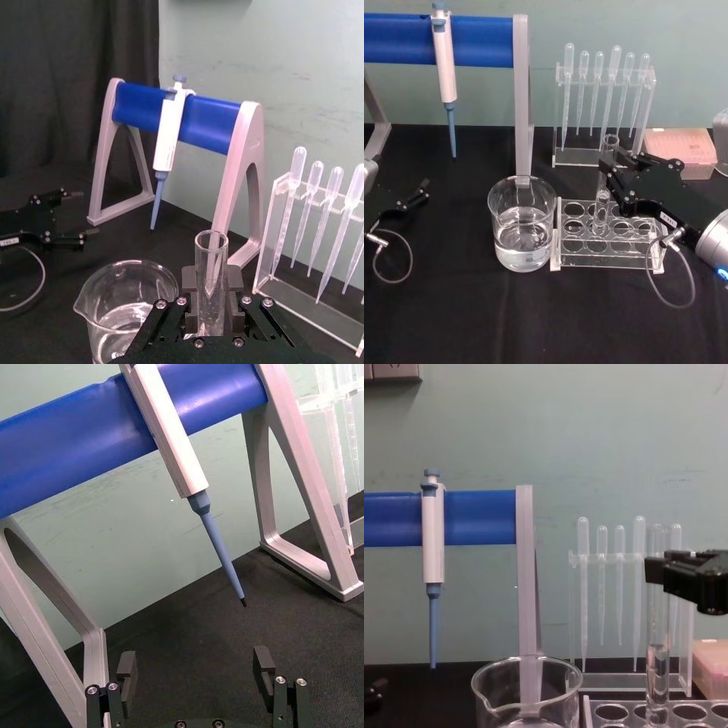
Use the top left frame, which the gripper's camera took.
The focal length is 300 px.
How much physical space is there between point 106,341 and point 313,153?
651 millimetres

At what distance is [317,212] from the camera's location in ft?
2.561

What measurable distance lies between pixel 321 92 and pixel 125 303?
2.022ft

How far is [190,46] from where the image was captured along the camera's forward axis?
85.7 centimetres

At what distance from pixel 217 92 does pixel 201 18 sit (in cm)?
20.3

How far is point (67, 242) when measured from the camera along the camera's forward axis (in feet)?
1.306

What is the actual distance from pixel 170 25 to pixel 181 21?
0.043m

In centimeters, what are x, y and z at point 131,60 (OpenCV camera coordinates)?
(-14.4, -34.8, 85.8)

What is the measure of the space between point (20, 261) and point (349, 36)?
0.762 metres

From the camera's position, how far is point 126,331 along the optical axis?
25.2 cm

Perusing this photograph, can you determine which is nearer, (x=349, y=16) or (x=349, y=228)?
(x=349, y=16)

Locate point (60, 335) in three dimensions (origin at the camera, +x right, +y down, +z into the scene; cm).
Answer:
(-15.2, 19.3, 37.4)

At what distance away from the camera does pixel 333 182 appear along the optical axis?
1.103 ft

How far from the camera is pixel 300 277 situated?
484mm

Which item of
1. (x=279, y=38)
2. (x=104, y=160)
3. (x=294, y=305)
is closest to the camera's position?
(x=294, y=305)

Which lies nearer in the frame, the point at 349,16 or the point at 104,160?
the point at 104,160

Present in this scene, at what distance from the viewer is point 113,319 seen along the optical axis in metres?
0.346

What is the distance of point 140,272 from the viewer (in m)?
0.334

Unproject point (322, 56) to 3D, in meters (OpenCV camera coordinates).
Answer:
(0.314, -0.280, 0.654)

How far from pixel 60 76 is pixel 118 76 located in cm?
15.6

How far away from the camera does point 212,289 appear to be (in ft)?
0.469

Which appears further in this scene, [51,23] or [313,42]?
[51,23]

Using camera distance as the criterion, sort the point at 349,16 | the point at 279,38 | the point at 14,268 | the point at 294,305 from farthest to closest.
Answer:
1. the point at 279,38
2. the point at 349,16
3. the point at 14,268
4. the point at 294,305
